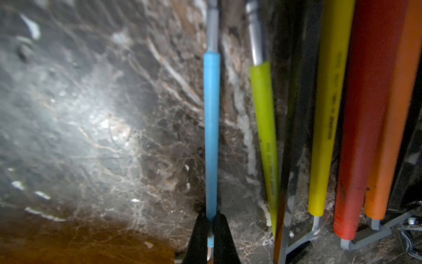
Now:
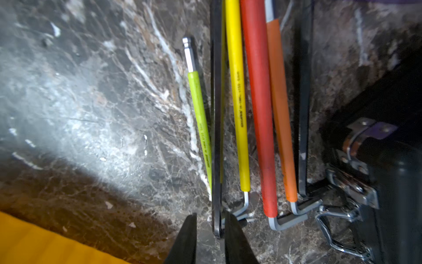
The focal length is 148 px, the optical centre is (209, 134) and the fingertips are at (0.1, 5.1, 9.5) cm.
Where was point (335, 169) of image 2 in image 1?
out of view
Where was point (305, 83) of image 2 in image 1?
out of view
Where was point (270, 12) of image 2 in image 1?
out of view
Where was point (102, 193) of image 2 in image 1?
[140, 235]
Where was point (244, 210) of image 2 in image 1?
[310, 234]
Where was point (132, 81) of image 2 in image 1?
[163, 94]
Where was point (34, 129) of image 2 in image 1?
[43, 178]
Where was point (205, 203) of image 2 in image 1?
[262, 229]
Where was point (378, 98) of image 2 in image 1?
out of view
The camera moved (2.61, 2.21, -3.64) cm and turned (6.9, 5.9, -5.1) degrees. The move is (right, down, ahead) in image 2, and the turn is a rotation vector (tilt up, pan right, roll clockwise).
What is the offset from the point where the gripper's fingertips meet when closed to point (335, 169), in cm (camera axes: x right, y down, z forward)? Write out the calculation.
Same point in image 1: out of view, so can't triangulate
Depth ≈ 14.1 cm
Right of the camera ≈ 12.1 cm
Down from the camera ≈ 3.1 cm
Offset = (right, down, depth) − fingertips = (12.1, 3.1, 14.1) − (0.1, 5.1, 9.5) = (12.0, -2.0, 4.6) cm
Between the fingers? no
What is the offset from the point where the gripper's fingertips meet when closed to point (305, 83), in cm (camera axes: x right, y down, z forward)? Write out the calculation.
Same point in image 1: out of view, so can't triangulate
Depth ≈ 11.5 cm
Right of the camera ≈ 7.5 cm
Down from the camera ≈ -3.7 cm
Offset = (right, down, depth) − fingertips = (7.5, -3.7, 11.5) − (0.1, 5.1, 9.5) = (7.4, -8.8, 2.0) cm
Between the fingers? no
